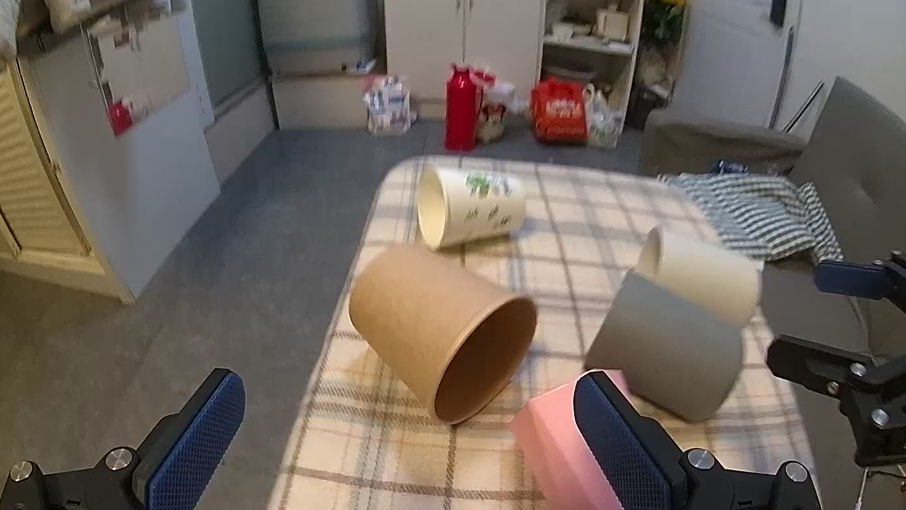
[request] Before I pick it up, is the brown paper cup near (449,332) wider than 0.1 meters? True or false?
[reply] False
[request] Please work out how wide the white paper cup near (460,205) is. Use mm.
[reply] 59 millimeters
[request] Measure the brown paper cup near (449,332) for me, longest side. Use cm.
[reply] 11.8 centimeters
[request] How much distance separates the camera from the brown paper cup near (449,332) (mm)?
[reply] 191 millimeters
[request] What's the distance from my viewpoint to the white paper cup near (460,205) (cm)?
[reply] 31.7 centimeters
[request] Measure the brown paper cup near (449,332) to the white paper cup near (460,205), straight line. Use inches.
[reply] 5.9 inches
